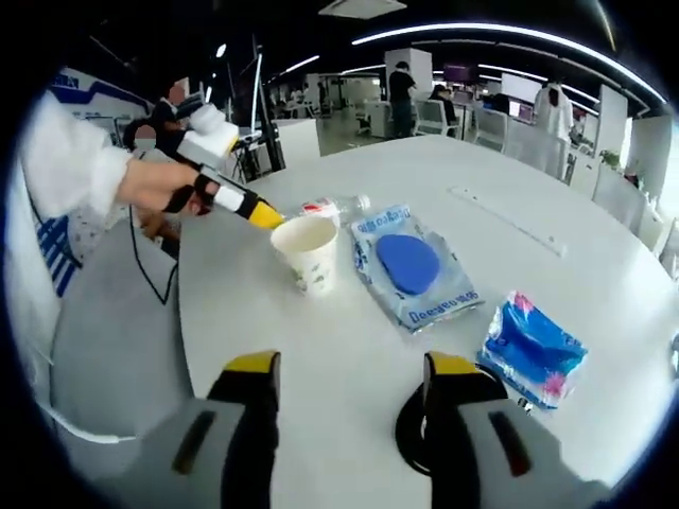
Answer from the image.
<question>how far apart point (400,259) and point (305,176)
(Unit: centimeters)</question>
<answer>It's about 41.8 centimeters.</answer>
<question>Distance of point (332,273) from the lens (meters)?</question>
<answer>Roughly 0.257 meters.</answer>
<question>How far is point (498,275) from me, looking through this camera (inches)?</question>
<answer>Roughly 10.4 inches from the viewpoint.</answer>
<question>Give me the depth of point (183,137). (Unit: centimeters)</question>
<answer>The depth is 18.7 centimeters.</answer>
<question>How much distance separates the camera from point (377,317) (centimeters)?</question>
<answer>It's about 24.2 centimeters away.</answer>
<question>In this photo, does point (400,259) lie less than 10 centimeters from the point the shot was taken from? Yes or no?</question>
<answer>No.</answer>
